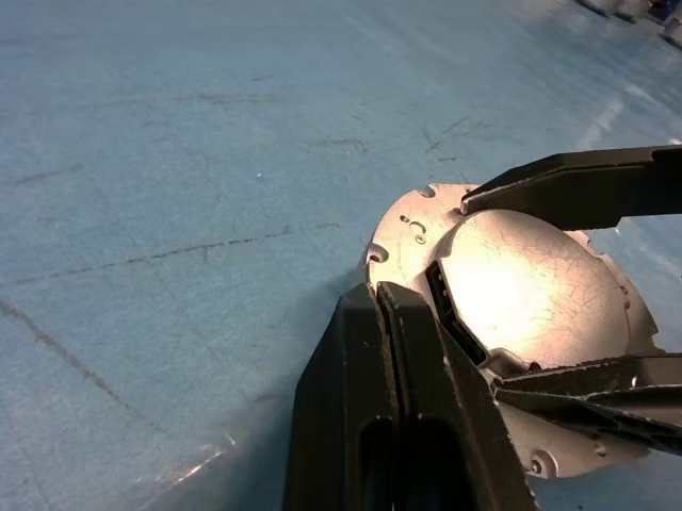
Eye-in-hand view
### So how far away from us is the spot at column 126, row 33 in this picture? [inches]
~9.1 inches

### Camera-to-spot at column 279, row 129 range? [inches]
~8.4 inches

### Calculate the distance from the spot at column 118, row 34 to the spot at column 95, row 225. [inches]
~5.7 inches

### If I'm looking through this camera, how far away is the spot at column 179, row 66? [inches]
~8.9 inches

